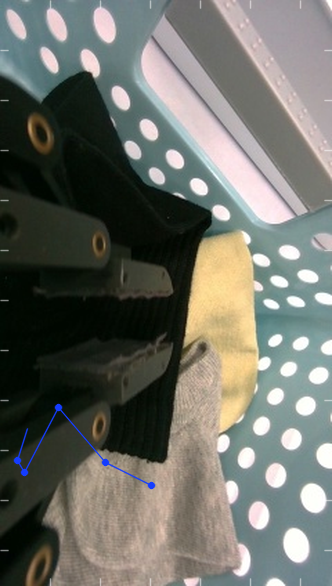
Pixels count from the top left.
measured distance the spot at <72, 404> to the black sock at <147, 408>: 28 mm.
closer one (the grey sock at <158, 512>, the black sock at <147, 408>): The black sock.
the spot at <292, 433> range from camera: 120 mm.
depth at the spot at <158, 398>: 86 mm.
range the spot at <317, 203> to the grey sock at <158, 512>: 126 mm.
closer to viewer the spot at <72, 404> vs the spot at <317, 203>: The spot at <72, 404>.
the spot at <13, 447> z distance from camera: 47 mm.
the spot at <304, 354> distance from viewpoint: 142 mm.
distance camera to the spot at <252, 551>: 102 mm.
